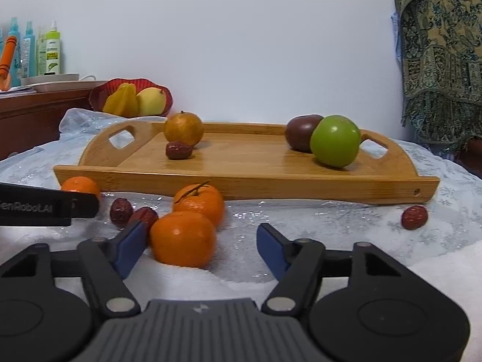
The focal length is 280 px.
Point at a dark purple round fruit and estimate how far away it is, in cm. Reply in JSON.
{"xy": [303, 130], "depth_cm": 33.8}
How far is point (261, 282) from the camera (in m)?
0.145
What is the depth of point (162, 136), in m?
0.441
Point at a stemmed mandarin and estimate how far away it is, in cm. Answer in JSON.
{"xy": [199, 201], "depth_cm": 19.2}
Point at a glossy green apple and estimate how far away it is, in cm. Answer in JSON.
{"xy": [334, 140], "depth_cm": 26.7}
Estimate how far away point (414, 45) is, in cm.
58.9
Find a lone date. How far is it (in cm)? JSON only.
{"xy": [413, 217], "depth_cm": 17.2}
